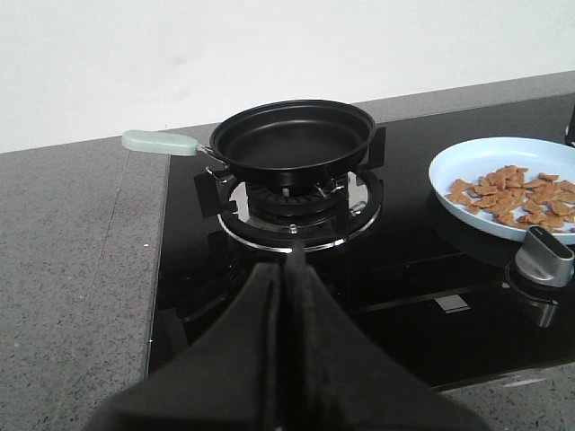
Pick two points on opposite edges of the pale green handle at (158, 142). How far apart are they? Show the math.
True span: about 6.4 cm
Edges: (121, 138), (198, 147)
Apparent span = sqrt((198 - 121)^2 + (147 - 138)^2) = 78 px
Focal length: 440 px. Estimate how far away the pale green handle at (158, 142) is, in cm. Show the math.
Depth = focal length * true span / apparent span = 440 * 6.4 / 78 = 36.1 cm
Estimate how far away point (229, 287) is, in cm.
38.5
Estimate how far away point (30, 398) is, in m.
0.31
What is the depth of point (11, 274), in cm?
42.9
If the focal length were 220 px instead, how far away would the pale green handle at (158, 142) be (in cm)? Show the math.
Depth = focal length * true span / apparent span = 220 * 6.4 / 78 = 18.1 cm
